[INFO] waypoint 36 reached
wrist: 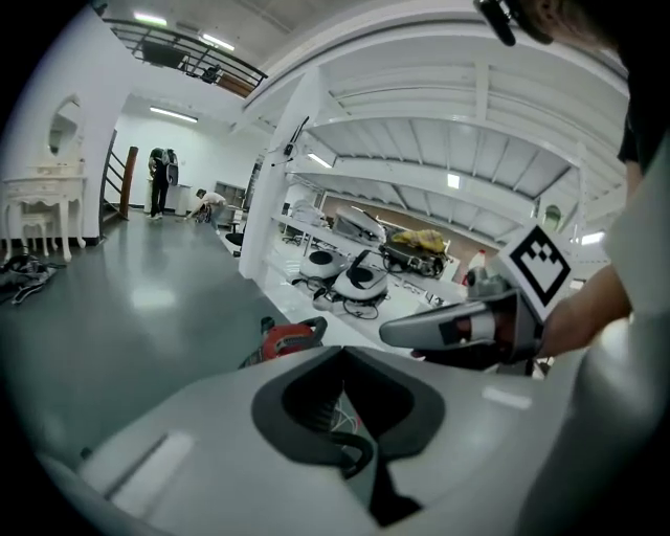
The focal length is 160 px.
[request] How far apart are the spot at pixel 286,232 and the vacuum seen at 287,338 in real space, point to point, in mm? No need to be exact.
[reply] It's about 5117 millimeters.
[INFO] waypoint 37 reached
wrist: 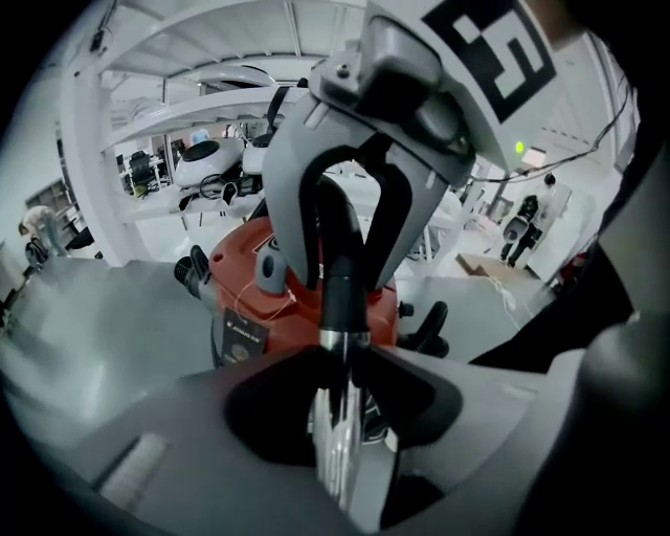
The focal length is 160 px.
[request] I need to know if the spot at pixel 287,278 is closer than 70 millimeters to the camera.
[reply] No
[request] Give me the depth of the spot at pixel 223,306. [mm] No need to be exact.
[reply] Looks like 143 millimeters.
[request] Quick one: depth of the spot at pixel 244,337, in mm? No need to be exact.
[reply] The camera is 142 millimeters from the spot at pixel 244,337.
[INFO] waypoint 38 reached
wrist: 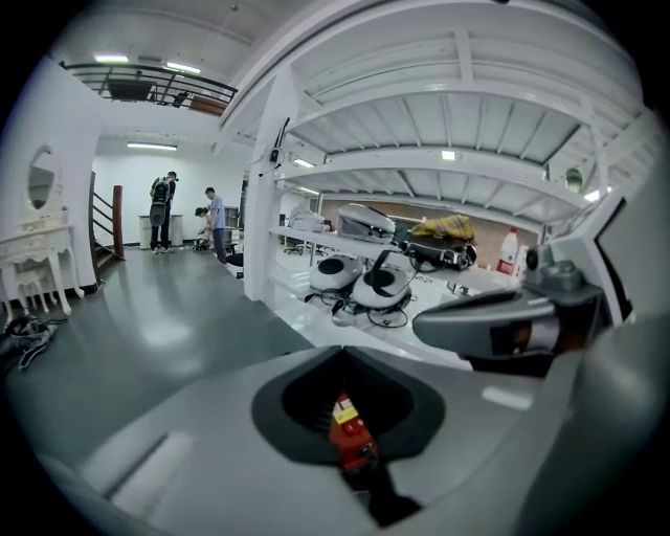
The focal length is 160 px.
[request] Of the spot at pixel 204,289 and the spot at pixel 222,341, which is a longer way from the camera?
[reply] Looks like the spot at pixel 204,289.
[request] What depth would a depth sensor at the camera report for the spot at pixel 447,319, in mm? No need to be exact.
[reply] Somewhere near 89 millimeters.
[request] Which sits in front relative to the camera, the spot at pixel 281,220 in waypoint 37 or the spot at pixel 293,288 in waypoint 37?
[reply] The spot at pixel 281,220 in waypoint 37, I think.
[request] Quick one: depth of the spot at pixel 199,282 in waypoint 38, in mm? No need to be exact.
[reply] Depth: 1559 millimeters.
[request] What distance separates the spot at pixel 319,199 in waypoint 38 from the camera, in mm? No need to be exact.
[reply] 1625 millimeters or so.
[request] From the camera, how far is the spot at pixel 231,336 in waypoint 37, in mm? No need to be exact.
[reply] I'd estimate 143 millimeters.
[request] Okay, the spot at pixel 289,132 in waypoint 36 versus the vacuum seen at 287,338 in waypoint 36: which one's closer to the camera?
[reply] It's the vacuum seen at 287,338 in waypoint 36.
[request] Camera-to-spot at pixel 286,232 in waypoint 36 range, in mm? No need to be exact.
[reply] Depth: 5099 millimeters.
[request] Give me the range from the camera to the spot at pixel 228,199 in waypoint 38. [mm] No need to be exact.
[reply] Roughly 3622 millimeters.
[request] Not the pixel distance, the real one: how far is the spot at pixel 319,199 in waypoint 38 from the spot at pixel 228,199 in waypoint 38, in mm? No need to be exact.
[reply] approx 3620 millimeters
